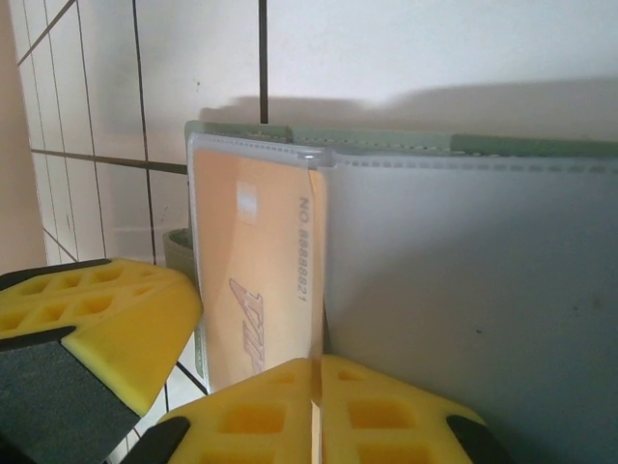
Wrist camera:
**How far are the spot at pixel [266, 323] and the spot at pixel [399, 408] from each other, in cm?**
around 4.2 cm

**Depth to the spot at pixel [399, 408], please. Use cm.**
around 6.9 cm

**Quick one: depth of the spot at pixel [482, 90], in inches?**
around 2.6 in

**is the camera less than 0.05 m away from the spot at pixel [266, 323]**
no

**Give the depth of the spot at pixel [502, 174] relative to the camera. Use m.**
around 0.056 m

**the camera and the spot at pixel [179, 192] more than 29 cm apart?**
no

